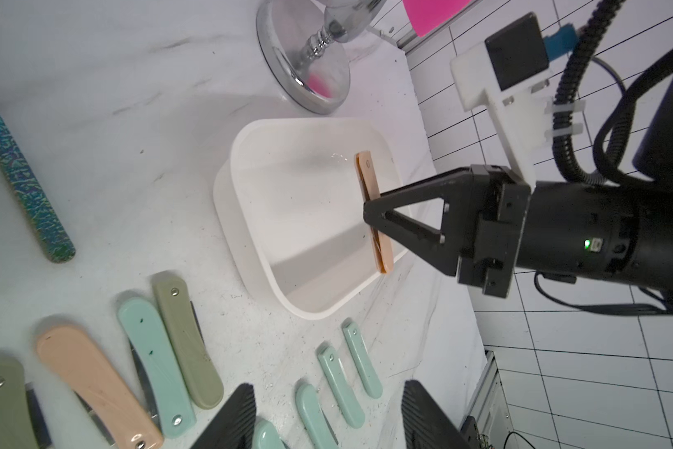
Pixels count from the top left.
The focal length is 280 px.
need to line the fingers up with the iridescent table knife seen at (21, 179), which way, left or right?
Should be left.
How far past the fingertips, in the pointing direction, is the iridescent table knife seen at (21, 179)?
Approx. 0.101 m.
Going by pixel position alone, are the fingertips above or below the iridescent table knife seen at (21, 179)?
In the picture, the fingertips are below the iridescent table knife seen at (21, 179).
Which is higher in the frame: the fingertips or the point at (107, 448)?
In the frame, the fingertips appear higher than the point at (107, 448).
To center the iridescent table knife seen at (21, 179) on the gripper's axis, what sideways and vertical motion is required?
It's 0.179 m left and 0.042 m up in the gripper's frame.
